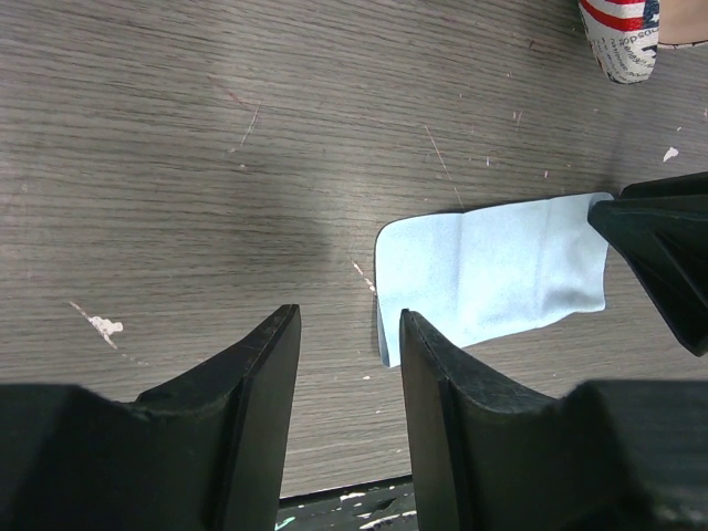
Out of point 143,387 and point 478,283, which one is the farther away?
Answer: point 478,283
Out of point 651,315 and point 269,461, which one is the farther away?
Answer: point 651,315
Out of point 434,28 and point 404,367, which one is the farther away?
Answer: point 434,28
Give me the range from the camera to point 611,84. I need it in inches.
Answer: about 7.8 inches
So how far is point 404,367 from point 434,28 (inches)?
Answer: about 4.9 inches
